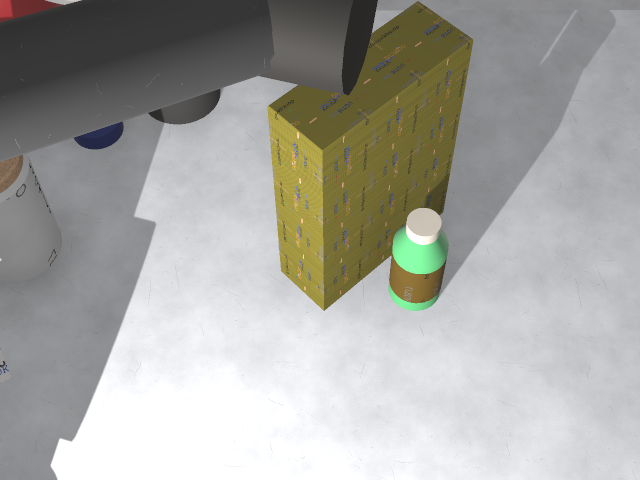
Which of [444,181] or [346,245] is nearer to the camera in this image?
[346,245]

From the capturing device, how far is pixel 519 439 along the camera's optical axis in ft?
2.718

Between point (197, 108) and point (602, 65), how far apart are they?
456mm

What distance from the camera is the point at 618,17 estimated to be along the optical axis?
3.642 ft

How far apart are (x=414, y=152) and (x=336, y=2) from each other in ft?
1.353

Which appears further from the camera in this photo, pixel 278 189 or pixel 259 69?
pixel 278 189

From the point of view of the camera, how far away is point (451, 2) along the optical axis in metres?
2.119

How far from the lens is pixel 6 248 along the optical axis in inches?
34.05

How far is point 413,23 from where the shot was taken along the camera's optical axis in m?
0.767

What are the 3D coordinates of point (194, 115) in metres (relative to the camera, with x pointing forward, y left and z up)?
(1.021, 0.135, 0.134)

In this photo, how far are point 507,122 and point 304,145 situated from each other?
1.256 feet

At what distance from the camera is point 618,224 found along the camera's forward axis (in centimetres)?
95.1

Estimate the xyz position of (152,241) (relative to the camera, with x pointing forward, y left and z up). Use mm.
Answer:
(945, 167, -2)

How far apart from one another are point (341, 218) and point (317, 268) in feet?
0.230

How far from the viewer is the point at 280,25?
0.418m

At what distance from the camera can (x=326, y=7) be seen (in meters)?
0.411

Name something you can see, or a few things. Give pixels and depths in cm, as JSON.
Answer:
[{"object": "box", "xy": [367, 153], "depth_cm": 75.1}]

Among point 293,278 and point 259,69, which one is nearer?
point 259,69
